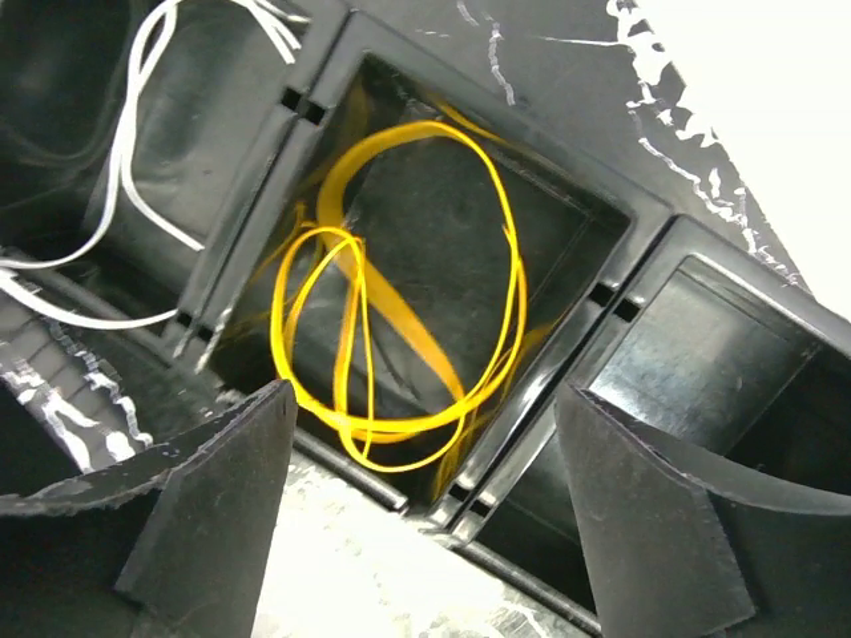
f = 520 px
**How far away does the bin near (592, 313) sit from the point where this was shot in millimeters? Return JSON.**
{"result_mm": 173}

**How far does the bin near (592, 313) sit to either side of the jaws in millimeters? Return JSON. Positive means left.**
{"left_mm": -56}

